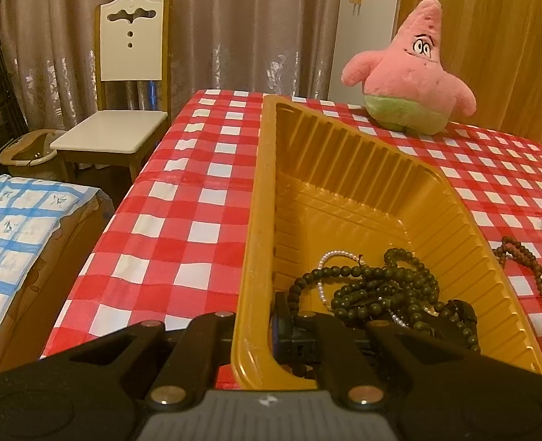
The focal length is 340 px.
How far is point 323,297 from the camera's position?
0.767 ft

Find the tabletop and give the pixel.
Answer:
(186, 219)

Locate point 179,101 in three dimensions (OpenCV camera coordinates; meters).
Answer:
(-0.434, -0.561, 1.490)

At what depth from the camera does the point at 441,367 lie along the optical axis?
2.57 inches

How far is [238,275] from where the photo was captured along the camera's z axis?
27.4 centimetres

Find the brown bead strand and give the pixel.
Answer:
(541, 275)

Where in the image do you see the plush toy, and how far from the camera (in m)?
(408, 68), 0.469 m

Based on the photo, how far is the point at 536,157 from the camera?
0.549 m

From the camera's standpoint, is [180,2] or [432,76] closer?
[432,76]

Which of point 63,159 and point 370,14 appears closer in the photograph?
point 370,14

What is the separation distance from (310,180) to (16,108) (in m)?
2.071

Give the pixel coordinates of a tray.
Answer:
[252,219]

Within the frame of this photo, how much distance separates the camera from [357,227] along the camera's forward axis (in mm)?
311

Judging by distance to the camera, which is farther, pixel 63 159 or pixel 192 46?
pixel 192 46

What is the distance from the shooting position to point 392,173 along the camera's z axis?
1.092 feet

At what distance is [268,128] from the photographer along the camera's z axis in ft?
0.792

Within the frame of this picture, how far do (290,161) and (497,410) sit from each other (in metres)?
0.297

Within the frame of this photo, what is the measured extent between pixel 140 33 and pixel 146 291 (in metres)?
1.358

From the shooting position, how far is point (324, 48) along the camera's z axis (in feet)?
4.206

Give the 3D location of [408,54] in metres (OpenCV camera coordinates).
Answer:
(0.229, -0.275, 0.476)

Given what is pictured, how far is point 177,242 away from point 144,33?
1300 millimetres
